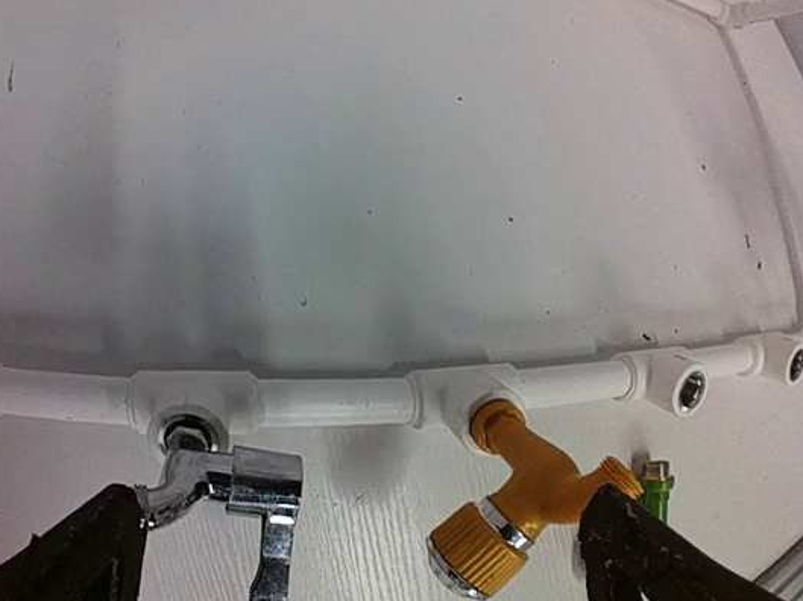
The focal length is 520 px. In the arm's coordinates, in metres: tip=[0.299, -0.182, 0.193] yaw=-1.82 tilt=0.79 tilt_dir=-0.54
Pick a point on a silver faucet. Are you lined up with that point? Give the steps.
Silver faucet: at (255, 483)
Spot straight below the gripper: (292, 463)
Error right in the image ≈ -0.015 m
Error up in the image ≈ -0.008 m
Image right, in the arm's axes = (cos(yaw), sin(yaw)) = (cos(-1.82), sin(-1.82)) = (-0.247, -0.969)
Image up, in the arm's axes = (-sin(yaw), cos(yaw)) = (0.969, -0.247)
Move = error right × image right + error up × image up = -0.015 × (-0.247, -0.969) + (-0.008) × (0.969, -0.247) = (-0.004, 0.017) m
Target = tip + move = (0.299, -0.182) + (-0.004, 0.017) = (0.295, -0.165) m
Length of the move = √((-0.004)² + 0.017²) = 0.017 m
Lined up (within 0.02 m)? 0.017 < 0.02, so yes
